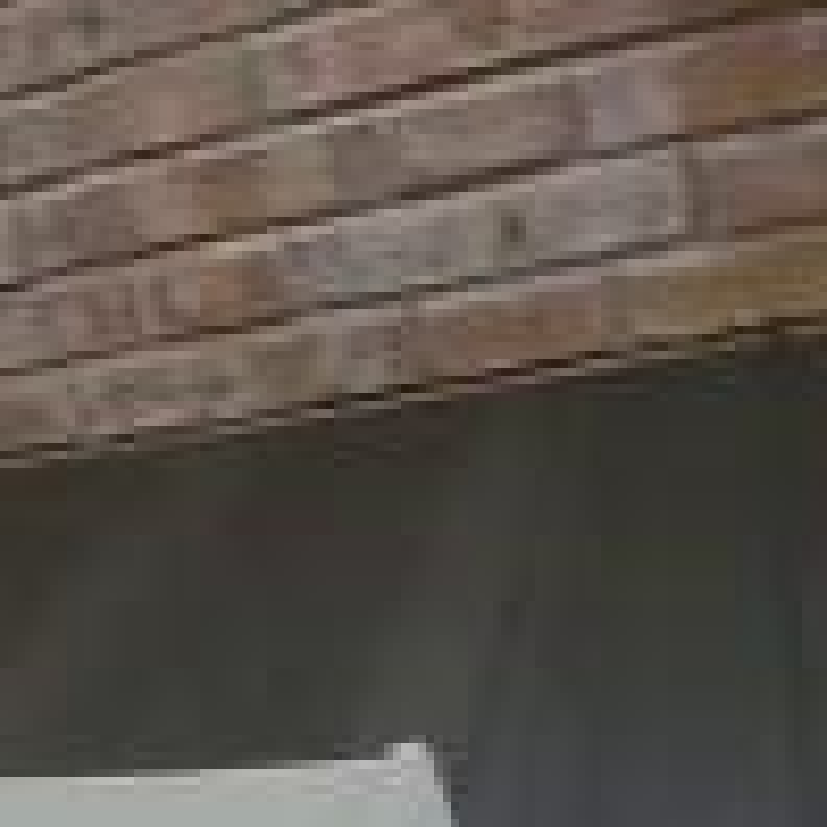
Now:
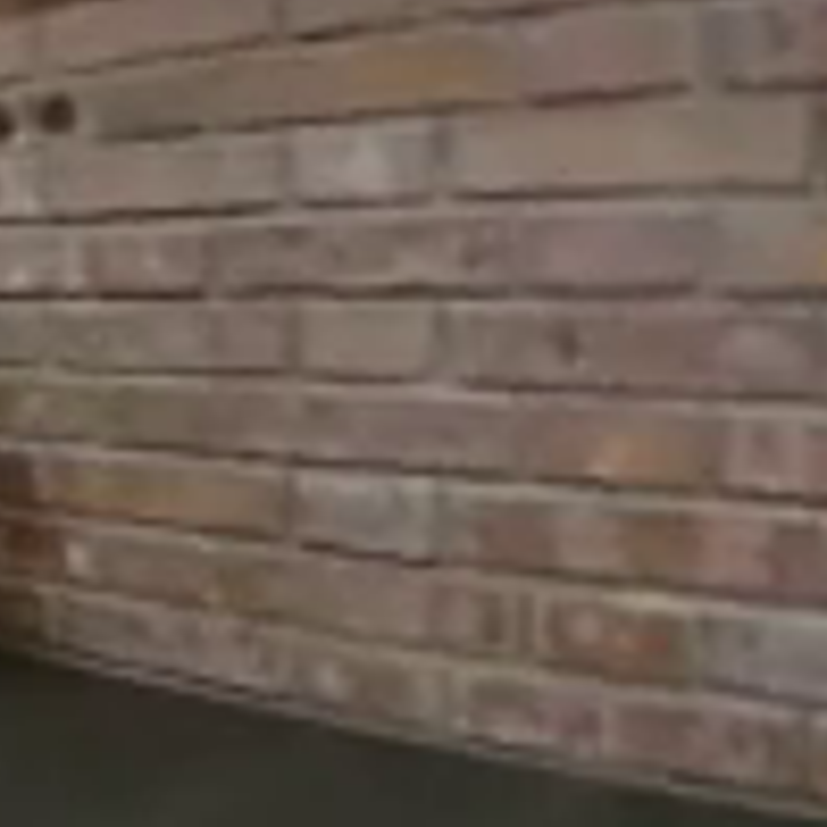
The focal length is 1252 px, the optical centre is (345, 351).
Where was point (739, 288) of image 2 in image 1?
out of view
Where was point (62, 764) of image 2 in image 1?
out of view
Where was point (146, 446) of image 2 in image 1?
out of view
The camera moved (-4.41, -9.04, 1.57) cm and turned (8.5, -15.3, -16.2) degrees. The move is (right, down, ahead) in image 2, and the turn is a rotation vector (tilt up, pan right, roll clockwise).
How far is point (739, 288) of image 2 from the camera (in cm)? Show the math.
Match in image 1: out of view, so can't triangulate
Estimated depth ≈ 70.6 cm
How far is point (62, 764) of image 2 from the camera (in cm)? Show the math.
Match in image 1: out of view, so can't triangulate
Estimated depth ≈ 80.2 cm
